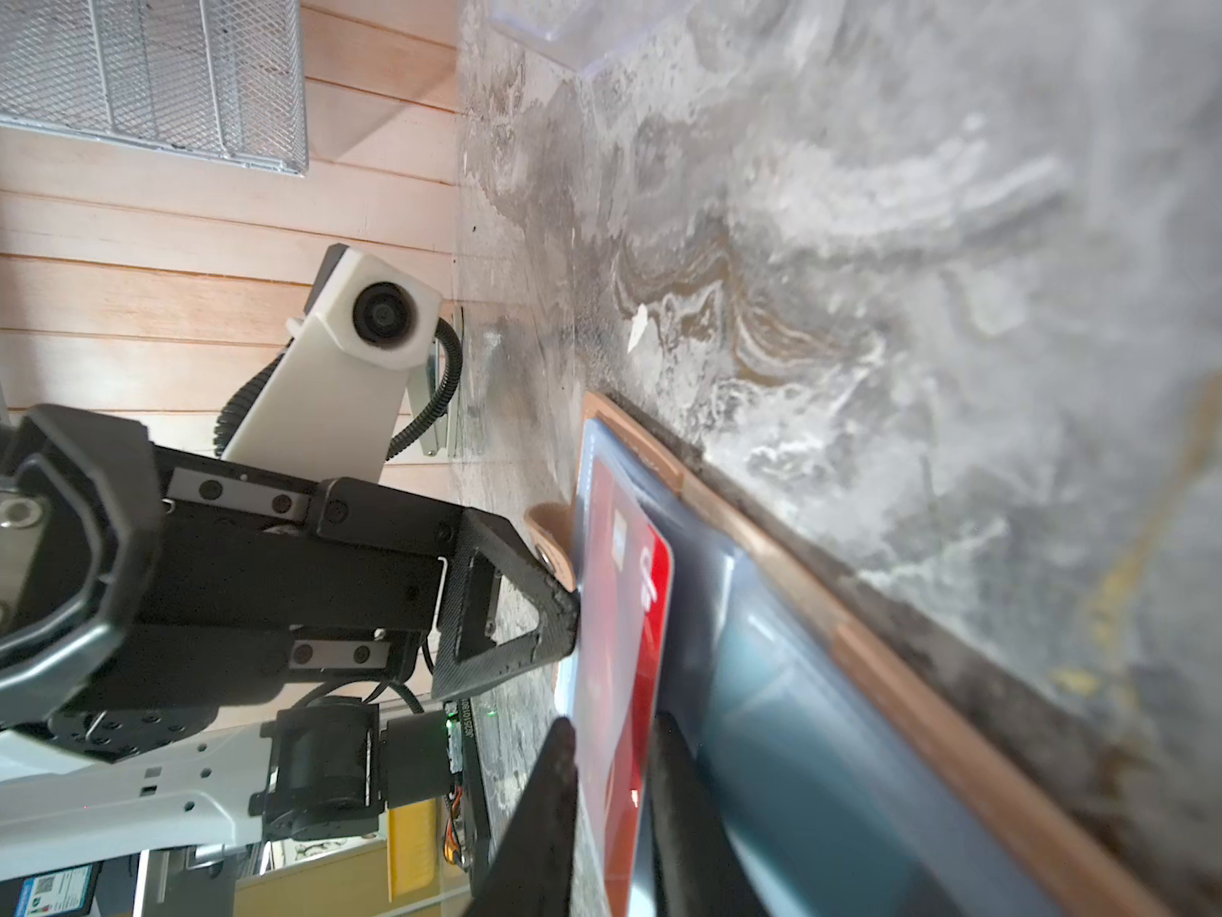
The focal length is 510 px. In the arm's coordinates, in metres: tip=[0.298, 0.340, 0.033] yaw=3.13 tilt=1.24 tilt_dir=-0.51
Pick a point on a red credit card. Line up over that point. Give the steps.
Red credit card: pixel (628, 555)
Where the gripper would land: (648, 733)
Error right in the picture: about -0.011 m
Error up in the picture: about 0.030 m
Picture right, in the arm's axes = (cos(yaw), sin(yaw)) = (cos(3.13), sin(3.13)) = (-1.000, 0.012)
Picture up, in the arm's axes = (-sin(yaw), cos(yaw)) = (-0.012, -1.000)
Move = error right * picture right + error up * picture up = -0.011 * (-1.000, 0.012) + 0.030 * (-0.012, -1.000) = (0.011, -0.030) m
Goal = tip + move = (0.298, 0.340) + (0.011, -0.030) = (0.309, 0.310) m
Length of the move = sqrt(0.011^2 + (-0.030)^2) = 0.032 m
Lined up before moving (within 0.02 m)? 0.032 >= 0.02, so no
